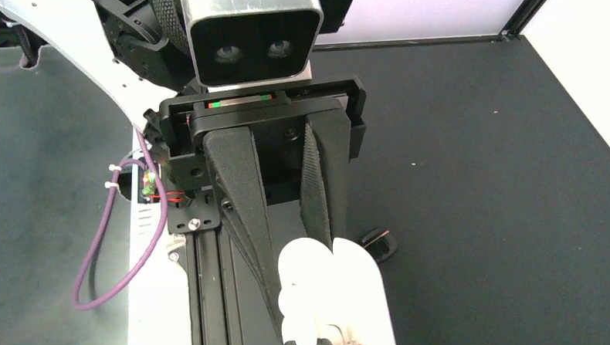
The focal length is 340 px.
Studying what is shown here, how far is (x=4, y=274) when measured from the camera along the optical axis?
0.396 m

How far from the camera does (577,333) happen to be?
0.455 m

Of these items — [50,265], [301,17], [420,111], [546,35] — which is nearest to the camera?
[301,17]

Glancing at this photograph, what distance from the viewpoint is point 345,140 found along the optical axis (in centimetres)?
15.2

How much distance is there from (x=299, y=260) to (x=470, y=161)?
0.526 m

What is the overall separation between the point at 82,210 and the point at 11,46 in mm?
366

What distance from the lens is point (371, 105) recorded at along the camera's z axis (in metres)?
0.609

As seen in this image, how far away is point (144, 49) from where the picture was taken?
0.751 ft

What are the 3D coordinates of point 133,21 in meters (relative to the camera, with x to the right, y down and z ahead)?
(-0.118, -0.104, 0.226)

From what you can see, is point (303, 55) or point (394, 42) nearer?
point (303, 55)

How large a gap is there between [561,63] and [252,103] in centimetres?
84.1

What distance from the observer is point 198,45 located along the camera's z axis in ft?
0.339

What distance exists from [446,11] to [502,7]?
0.467 feet

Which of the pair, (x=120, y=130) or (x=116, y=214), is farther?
(x=120, y=130)

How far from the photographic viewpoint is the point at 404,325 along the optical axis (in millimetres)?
431

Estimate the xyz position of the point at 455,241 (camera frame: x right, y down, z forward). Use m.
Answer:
(0.223, 0.103, 0.498)

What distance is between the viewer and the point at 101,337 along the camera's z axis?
1.238ft

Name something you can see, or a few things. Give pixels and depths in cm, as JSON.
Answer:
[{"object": "black rail", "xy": [208, 293], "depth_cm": 41.4}, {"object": "case", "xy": [354, 293], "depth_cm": 12.5}]
